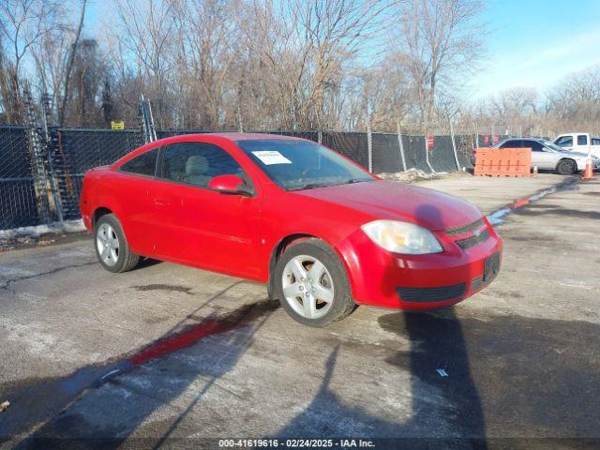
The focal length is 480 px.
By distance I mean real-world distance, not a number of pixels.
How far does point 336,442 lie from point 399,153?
54.6ft

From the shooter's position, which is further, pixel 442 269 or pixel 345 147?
pixel 345 147

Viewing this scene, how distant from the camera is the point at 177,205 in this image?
453cm

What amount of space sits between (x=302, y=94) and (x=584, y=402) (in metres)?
14.2

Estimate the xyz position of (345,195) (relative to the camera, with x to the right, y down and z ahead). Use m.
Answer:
(0.37, -0.24, 3.84)

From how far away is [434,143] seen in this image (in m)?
21.0

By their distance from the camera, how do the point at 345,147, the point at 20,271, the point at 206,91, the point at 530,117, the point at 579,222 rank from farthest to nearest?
the point at 530,117, the point at 206,91, the point at 345,147, the point at 579,222, the point at 20,271

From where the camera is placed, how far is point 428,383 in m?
2.84

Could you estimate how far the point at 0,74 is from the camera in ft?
54.4

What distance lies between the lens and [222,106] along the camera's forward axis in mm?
19625

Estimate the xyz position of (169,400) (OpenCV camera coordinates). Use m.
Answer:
(-0.74, 1.00, 2.69)

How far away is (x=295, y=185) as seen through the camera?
13.4 feet

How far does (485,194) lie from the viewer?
41.5ft

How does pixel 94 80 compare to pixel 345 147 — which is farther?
pixel 94 80

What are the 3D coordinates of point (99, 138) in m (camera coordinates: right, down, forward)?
(-3.81, -1.65, 9.05)

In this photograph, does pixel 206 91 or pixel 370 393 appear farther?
pixel 206 91

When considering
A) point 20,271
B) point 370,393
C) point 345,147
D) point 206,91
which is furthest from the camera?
point 206,91

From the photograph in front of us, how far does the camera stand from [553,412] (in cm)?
253

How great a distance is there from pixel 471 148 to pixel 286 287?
2248 cm

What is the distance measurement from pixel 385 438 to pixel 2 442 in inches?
73.9

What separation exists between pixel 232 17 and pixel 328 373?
18.9 m

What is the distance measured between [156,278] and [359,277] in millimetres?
2626

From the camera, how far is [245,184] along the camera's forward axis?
4055mm
